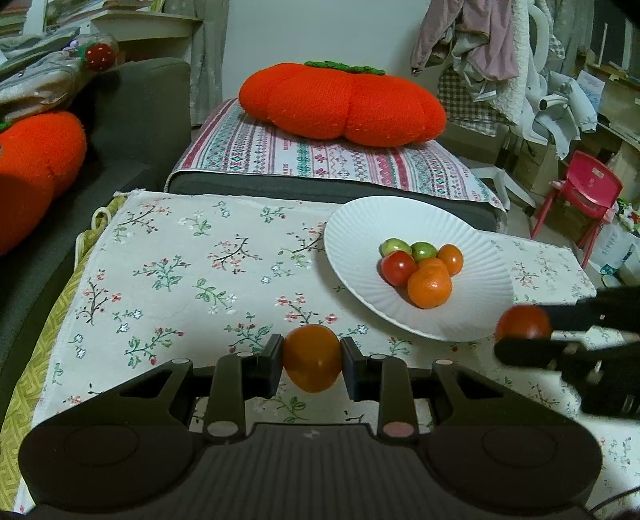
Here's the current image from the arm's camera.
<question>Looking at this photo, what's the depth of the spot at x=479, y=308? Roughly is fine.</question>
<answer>Close to 11 in.</answer>
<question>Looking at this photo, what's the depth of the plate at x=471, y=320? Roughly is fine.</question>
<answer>Close to 10 in.</answer>
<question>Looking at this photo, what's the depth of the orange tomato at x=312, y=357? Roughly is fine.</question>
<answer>Close to 5 in.</answer>
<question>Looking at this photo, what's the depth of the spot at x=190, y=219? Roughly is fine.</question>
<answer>Close to 13 in.</answer>
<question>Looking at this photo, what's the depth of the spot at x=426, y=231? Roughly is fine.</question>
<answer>Close to 14 in.</answer>
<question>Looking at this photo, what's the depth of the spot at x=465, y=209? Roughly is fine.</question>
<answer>Close to 18 in.</answer>
